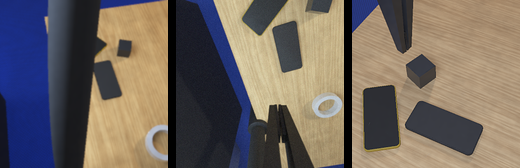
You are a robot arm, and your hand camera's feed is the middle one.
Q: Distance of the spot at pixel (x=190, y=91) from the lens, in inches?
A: approx. 24.9 in
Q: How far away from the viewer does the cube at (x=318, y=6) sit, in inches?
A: approx. 10.7 in
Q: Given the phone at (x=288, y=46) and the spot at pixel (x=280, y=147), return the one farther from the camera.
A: the spot at pixel (x=280, y=147)
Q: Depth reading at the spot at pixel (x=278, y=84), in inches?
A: approx. 16.5 in
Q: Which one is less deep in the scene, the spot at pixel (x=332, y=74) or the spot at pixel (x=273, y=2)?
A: the spot at pixel (x=273, y=2)
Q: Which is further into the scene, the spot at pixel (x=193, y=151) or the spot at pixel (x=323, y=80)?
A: the spot at pixel (x=193, y=151)
